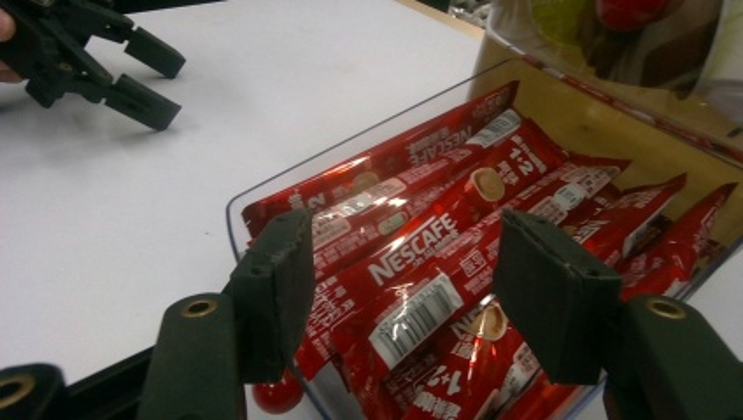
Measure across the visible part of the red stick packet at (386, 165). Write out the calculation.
Real size ≈ 1.4 cm
Edge pixels: (377, 146), (392, 176)
Size in the image = √((392 - 377)² + (176 - 146)²) = 34 px
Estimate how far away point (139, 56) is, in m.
0.303
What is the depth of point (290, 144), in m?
0.270
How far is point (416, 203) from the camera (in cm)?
15.1
